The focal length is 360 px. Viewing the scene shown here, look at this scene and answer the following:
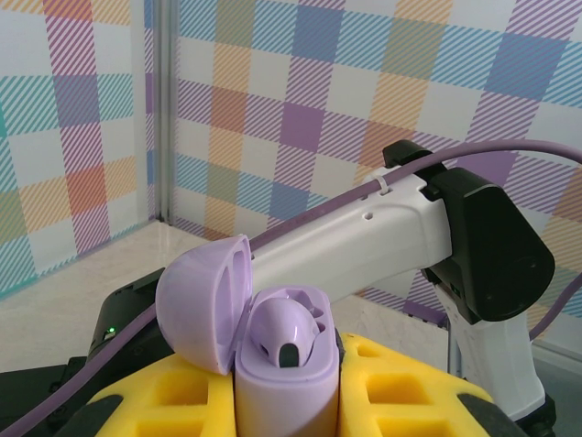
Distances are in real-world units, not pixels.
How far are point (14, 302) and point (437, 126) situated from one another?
78.9 centimetres

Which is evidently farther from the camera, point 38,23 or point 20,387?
point 38,23

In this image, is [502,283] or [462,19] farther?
[462,19]

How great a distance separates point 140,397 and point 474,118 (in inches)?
27.20

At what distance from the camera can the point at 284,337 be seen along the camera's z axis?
65mm

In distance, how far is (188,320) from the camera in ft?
0.214

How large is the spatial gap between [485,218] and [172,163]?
821 millimetres

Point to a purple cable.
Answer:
(477,147)

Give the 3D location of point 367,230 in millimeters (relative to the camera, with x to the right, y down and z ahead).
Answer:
(45, 7, 213)

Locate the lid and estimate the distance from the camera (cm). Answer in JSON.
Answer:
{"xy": [202, 306], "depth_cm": 6.4}

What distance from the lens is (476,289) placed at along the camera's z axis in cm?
23.1

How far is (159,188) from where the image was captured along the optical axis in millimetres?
919

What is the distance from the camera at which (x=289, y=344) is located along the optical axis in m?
0.064

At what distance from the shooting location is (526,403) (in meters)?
0.359

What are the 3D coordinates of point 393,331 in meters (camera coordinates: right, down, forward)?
(0.191, 0.210, 0.670)

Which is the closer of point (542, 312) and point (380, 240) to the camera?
point (380, 240)

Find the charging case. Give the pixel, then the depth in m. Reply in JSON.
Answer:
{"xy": [280, 398], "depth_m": 0.060}

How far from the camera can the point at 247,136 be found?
31.67 inches

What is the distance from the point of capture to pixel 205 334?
0.210 feet

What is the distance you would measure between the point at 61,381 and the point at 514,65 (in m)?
0.710
